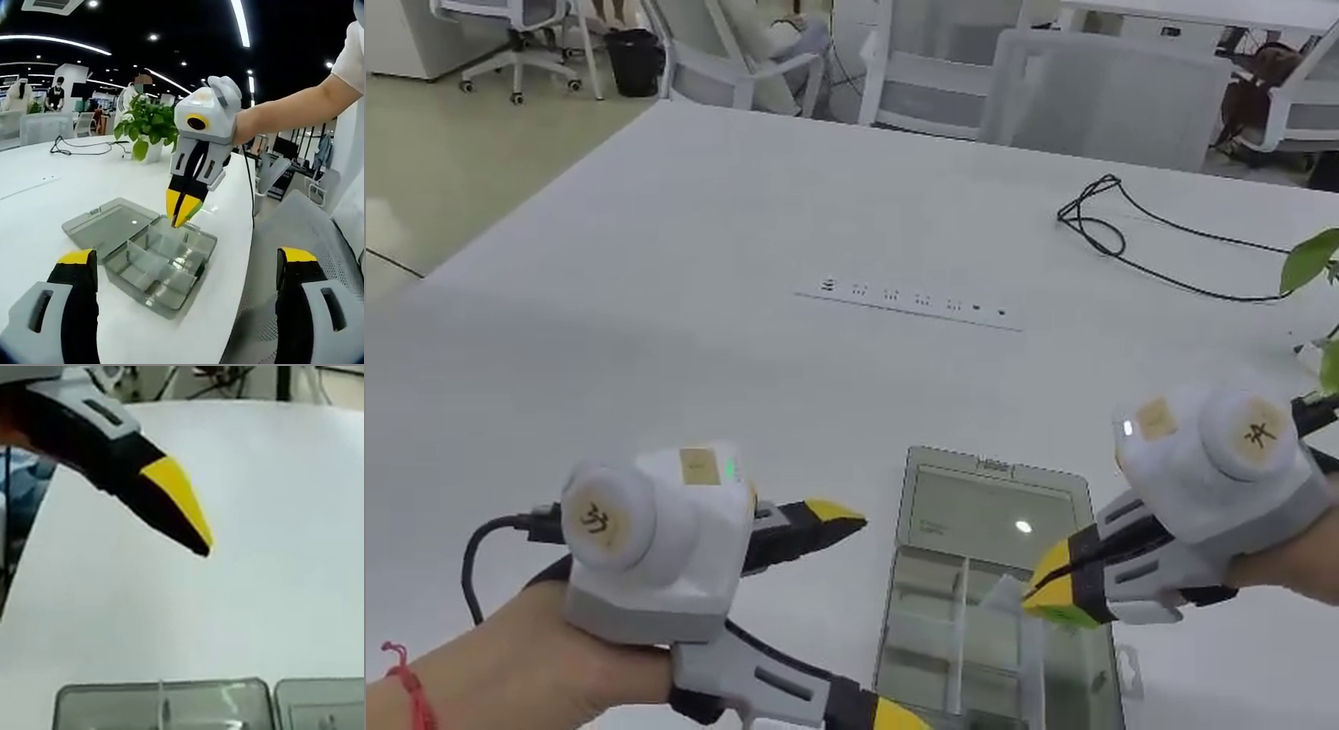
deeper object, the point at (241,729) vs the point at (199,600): the point at (199,600)
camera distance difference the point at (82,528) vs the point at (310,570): 0.057 m
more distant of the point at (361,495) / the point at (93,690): the point at (361,495)
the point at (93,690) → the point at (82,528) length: 0.223 m
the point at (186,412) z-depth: 0.649 m
